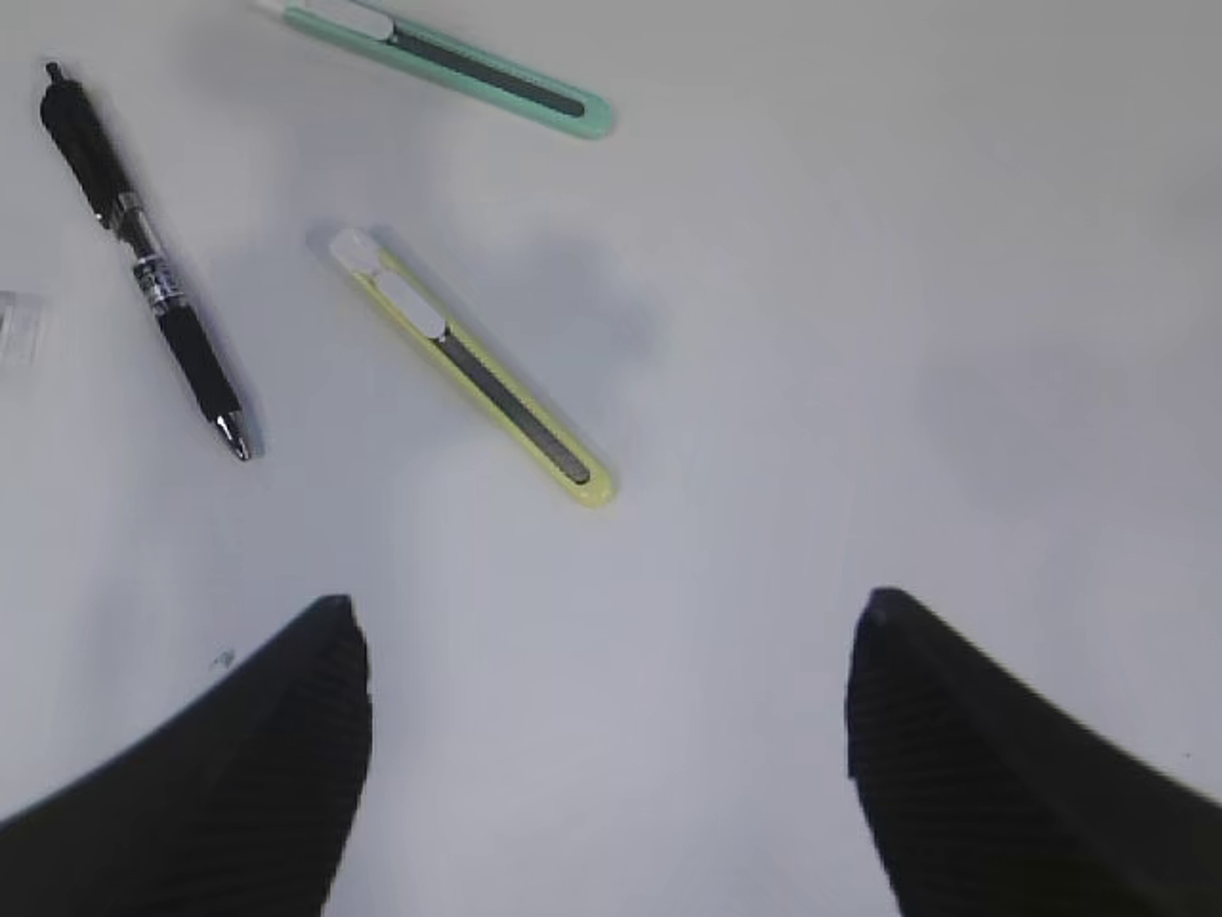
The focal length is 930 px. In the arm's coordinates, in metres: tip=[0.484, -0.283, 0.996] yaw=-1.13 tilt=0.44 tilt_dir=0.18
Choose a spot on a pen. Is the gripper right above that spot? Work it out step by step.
Pen: pixel (69, 119)
Going straight down, the gripper lands at: (523, 491)
Error right in the picture ≈ -0.146 m
Error up in the picture ≈ 0.125 m
Picture right, in the arm's axes = (cos(yaw), sin(yaw)) = (cos(-1.13), sin(-1.13)) = (0.427, -0.904)
Picture up, in the arm's axes = (-sin(yaw), cos(yaw)) = (0.904, 0.427)
Move = error right × picture right + error up × picture up = -0.146 × (0.427, -0.904) + 0.125 × (0.904, 0.427) = (0.051, 0.185) m
Goal = tip + move = (0.484, -0.283) + (0.051, 0.185) = (0.535, -0.098) m
Distance to move = √(0.051² + 0.185²) = 0.192 m
Lined up (within 0.02 m)? 0.192 ≥ 0.02, so no
